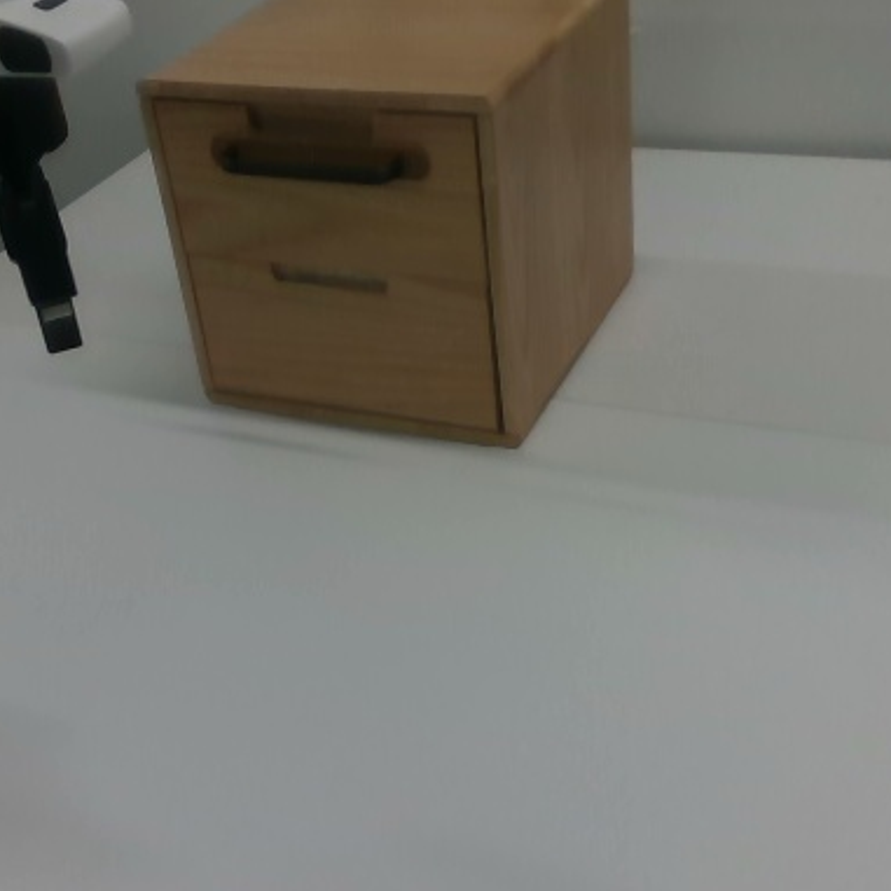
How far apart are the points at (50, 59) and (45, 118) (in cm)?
6.6
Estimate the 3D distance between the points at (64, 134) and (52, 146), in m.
0.014
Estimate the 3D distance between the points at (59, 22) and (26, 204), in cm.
10.3
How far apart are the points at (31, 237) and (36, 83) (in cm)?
8.5
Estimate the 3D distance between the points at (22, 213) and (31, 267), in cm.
3.1
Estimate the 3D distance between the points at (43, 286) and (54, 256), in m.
0.021
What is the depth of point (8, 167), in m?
0.795
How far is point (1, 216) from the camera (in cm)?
82.1
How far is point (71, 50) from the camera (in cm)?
73.2
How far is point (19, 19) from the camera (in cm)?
73.3
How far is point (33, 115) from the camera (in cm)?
79.0
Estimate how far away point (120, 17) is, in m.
0.764
